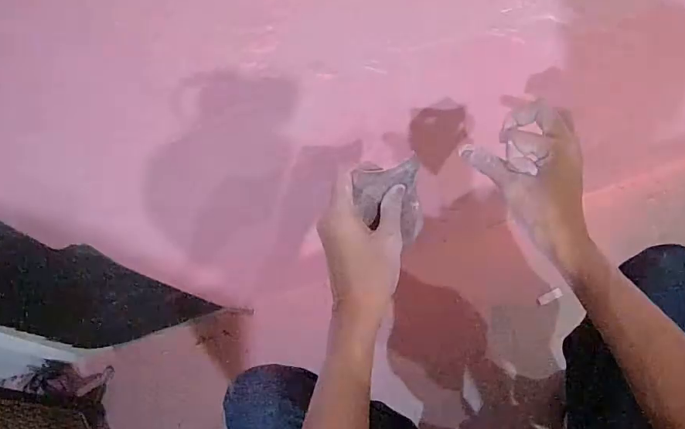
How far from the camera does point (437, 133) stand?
750 mm

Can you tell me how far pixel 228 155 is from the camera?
0.706m

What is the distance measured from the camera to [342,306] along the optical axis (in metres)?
0.433

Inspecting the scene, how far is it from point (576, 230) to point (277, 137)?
1.510ft

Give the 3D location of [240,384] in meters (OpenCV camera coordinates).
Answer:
(-0.123, 0.194, 0.521)

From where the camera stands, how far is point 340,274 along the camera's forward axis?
1.432ft

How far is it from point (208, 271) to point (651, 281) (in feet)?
2.931

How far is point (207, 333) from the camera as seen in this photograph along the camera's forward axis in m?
1.275

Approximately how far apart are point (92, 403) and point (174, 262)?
0.792 m

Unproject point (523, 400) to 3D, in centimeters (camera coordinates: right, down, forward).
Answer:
(40.9, 42.9, 97.4)

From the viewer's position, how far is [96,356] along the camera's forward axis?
4.816 feet

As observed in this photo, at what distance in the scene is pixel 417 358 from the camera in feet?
3.553

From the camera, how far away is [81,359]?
1448 mm

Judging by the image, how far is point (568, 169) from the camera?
0.386 metres

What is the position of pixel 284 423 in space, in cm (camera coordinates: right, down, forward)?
(-6.8, 22.1, 47.2)
